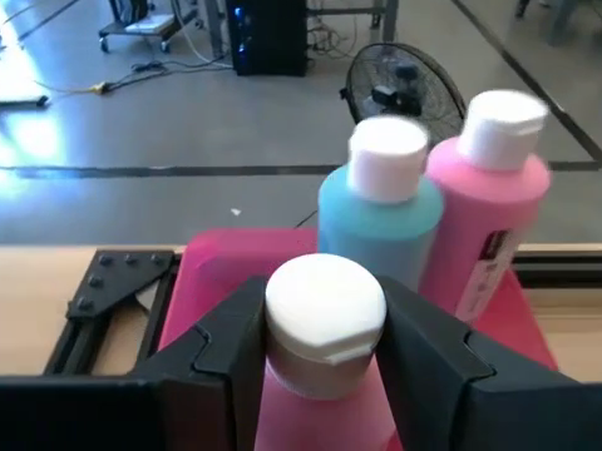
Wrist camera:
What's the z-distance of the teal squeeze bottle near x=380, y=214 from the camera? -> Relative to the camera, the teal squeeze bottle near x=380, y=214 sits at a depth of 0.16 m.
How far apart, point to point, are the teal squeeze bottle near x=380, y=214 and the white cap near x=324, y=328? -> The distance separating the teal squeeze bottle near x=380, y=214 and the white cap near x=324, y=328 is roughly 0.08 m.
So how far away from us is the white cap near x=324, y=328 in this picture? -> The estimated depth of the white cap near x=324, y=328 from the camera is 0.08 m.
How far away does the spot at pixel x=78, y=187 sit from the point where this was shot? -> The spot at pixel x=78, y=187 is at a depth of 1.77 m.
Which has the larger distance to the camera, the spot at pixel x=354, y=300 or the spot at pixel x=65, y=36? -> Of the pair the spot at pixel x=354, y=300 and the spot at pixel x=65, y=36, the one farther out is the spot at pixel x=65, y=36.
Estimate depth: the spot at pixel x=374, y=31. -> In this image, the depth of the spot at pixel x=374, y=31 is roughly 3.19 m.
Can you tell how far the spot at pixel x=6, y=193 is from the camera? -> The spot at pixel x=6, y=193 has a depth from the camera of 1.73 m.
